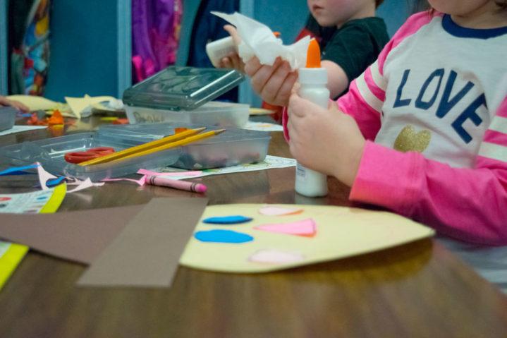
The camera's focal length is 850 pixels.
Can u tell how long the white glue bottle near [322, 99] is around 5.7 inches
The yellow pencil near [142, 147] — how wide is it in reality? around 0.2 inches
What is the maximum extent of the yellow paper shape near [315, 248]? around 7.4 inches
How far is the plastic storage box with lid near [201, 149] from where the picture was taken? around 35.4 inches
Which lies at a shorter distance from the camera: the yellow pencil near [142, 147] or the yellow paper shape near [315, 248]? the yellow paper shape
